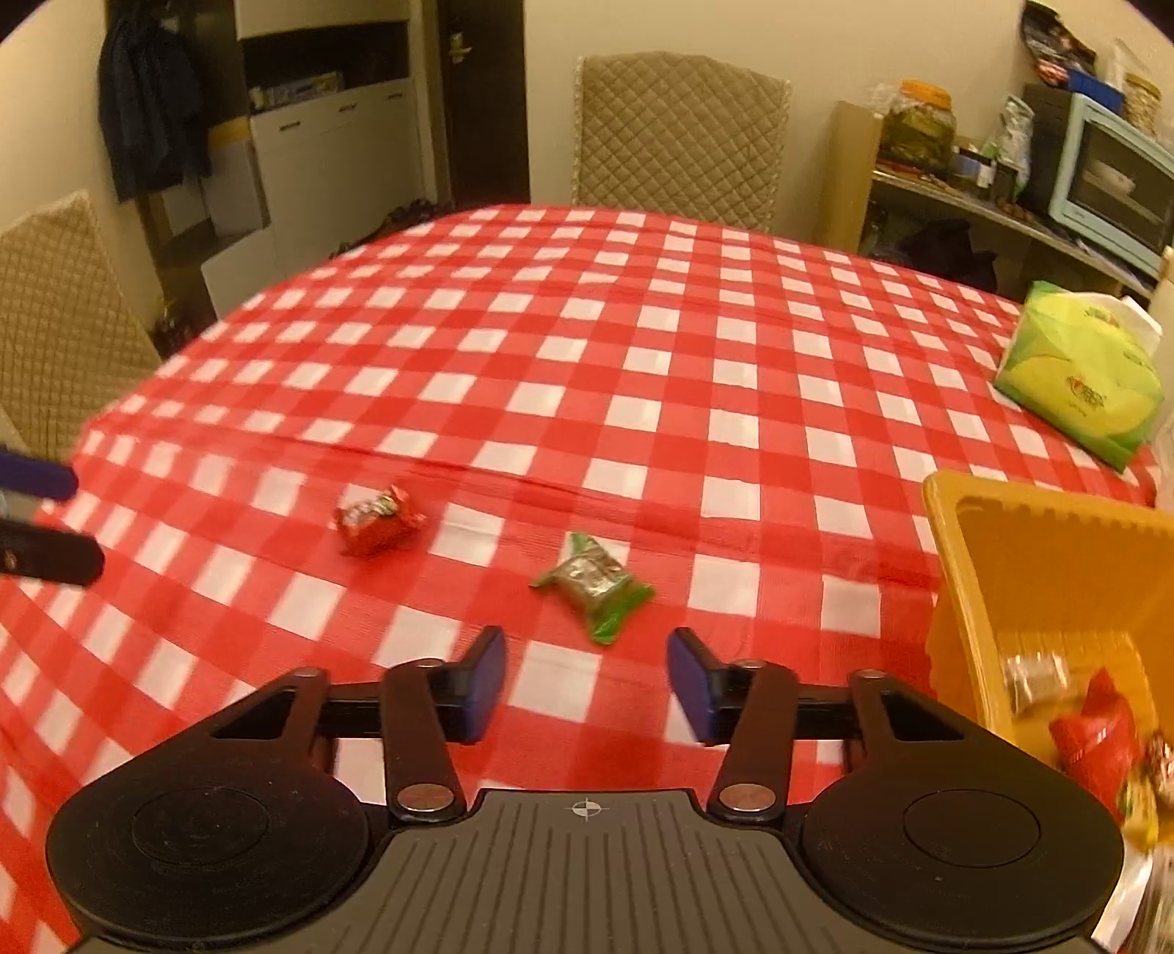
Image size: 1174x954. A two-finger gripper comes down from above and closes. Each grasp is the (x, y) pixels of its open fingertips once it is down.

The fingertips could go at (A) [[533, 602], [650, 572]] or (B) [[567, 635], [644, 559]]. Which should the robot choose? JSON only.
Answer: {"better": "B", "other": "slips"}

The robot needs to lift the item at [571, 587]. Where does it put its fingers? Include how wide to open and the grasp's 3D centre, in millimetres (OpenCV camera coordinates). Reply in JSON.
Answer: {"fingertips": [[553, 627], [630, 550]], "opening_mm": 48, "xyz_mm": [3, 31, 215]}

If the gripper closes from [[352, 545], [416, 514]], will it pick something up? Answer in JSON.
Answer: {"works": false, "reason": "too_narrow"}

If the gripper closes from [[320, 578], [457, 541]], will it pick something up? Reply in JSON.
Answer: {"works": false, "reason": "slips"}

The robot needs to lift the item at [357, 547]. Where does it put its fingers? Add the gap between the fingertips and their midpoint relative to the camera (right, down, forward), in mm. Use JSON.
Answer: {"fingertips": [[319, 547], [450, 511]], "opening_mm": 63, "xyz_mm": [-90, 10, 233]}

